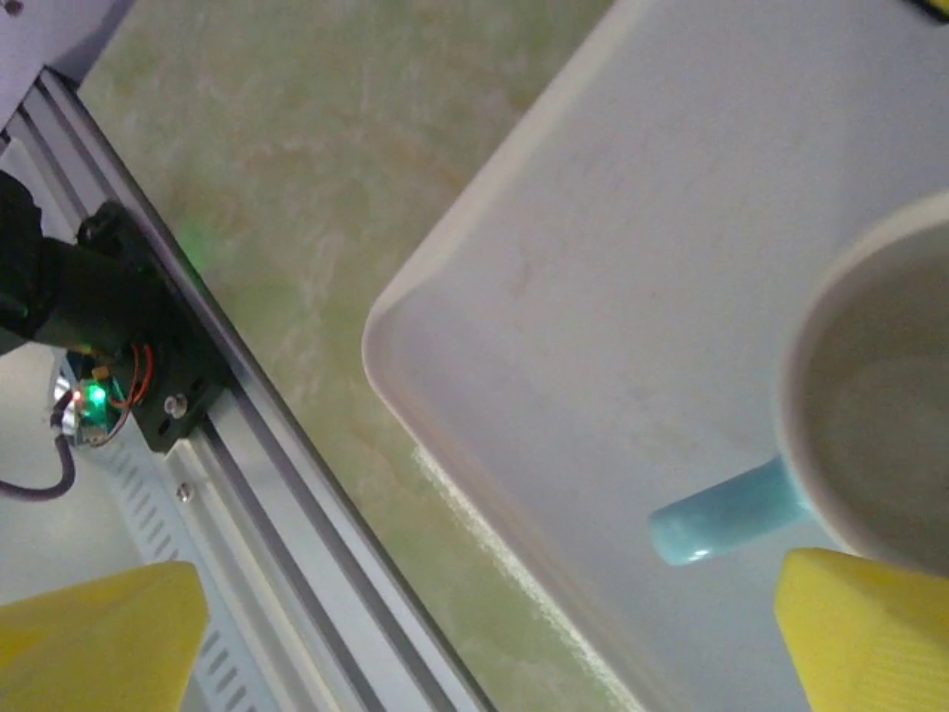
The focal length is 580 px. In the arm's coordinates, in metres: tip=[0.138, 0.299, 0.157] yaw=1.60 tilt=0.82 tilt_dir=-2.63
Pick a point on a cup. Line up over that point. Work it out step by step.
Cup: pixel (862, 396)
Going straight down, the gripper lands at: (659, 540)
Error right in the picture ≈ 0.072 m
Error up in the picture ≈ 0.046 m
Picture right, in the arm's axes = (cos(yaw), sin(yaw)) = (cos(1.60), sin(1.60)) = (-0.029, 1.000)
Picture up, in the arm's axes = (-sin(yaw), cos(yaw)) = (-1.000, -0.029)
Move = error right * picture right + error up * picture up = 0.072 * (-0.029, 1.000) + 0.046 * (-1.000, -0.029) = (-0.048, 0.071) m
Target = tip + move = (0.138, 0.299) + (-0.048, 0.071) = (0.090, 0.370) m
Distance to move = sqrt((-0.048)^2 + 0.071^2) = 0.086 m
Lined up before the move (within 0.02 m)? 0.086 >= 0.02, so no
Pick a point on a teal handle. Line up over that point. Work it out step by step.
Teal handle: pixel (727, 515)
Going straight down, the gripper lands at: (659, 540)
Error right in the picture ≈ 0.033 m
Error up in the picture ≈ 0.009 m
Picture right, in the arm's axes = (cos(yaw), sin(yaw)) = (cos(1.60), sin(1.60)) = (-0.029, 1.000)
Picture up, in the arm's axes = (-sin(yaw), cos(yaw)) = (-1.000, -0.029)
Move = error right * picture right + error up * picture up = 0.033 * (-0.029, 1.000) + 0.009 * (-1.000, -0.029) = (-0.010, 0.033) m
Target = tip + move = (0.138, 0.299) + (-0.010, 0.033) = (0.128, 0.332) m
Distance to move = sqrt((-0.010)^2 + 0.033^2) = 0.034 m
Lined up before the move (within 0.02 m)? 0.034 >= 0.02, so no
